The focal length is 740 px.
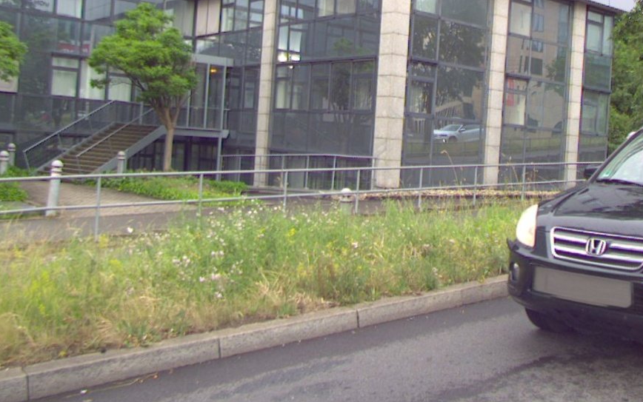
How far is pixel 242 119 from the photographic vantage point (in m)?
31.7

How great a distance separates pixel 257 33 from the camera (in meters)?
30.8

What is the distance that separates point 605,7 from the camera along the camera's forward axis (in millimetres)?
30455

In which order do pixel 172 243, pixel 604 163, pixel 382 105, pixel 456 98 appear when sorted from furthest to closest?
pixel 456 98 > pixel 382 105 > pixel 172 243 > pixel 604 163

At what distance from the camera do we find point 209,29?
33.9 meters

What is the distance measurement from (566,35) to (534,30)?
7.15ft

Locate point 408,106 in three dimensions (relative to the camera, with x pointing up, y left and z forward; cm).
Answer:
(306, -292, 2433)

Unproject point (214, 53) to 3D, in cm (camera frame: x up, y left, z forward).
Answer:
(655, 496, 3371)

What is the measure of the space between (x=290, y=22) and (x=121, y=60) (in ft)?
23.2

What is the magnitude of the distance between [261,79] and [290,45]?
2123 millimetres

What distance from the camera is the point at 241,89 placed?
106ft

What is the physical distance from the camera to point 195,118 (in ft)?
104

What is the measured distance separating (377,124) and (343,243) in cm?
1705

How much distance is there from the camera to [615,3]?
97.8 feet

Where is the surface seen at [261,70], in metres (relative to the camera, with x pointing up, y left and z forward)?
(5.17, 2.45, 30.02)

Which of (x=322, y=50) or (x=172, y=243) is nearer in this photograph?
(x=172, y=243)

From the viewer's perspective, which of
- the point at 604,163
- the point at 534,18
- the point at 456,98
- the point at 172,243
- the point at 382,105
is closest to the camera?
the point at 604,163

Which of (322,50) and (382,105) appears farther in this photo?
(322,50)

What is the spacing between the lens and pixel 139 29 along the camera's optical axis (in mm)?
25822

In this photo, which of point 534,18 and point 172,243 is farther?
point 534,18

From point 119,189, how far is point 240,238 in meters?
19.5

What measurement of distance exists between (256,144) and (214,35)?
6.44m

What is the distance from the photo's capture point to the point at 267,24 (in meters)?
29.8
